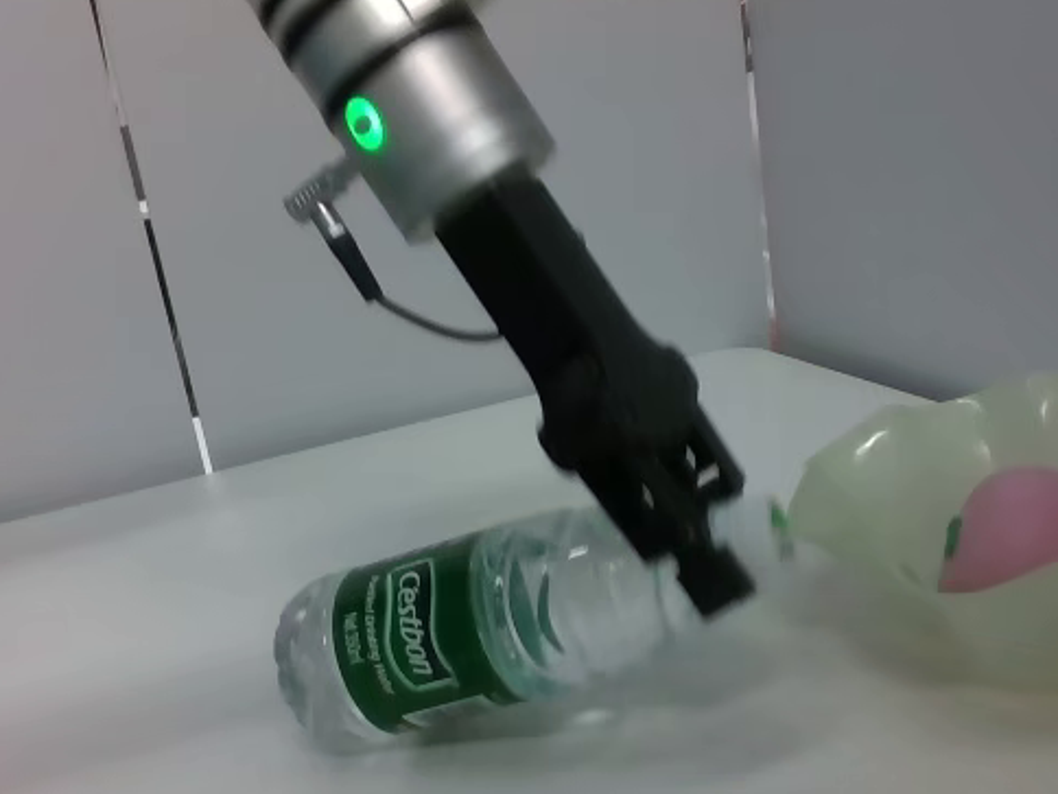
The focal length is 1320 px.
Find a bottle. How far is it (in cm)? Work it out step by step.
Pixel: (538, 609)
Endpoints: (457, 538), (506, 704)
Apparent span = sqrt((506 - 457)^2 + (704 - 538)^2) = 173 px
Real span ≈ 5.8 cm
Depth = focal length * real span / apparent span = 1320 * 5.8 / 173 = 44.3 cm
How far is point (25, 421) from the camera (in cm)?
81.0
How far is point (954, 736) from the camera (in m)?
0.43
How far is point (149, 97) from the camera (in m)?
0.78
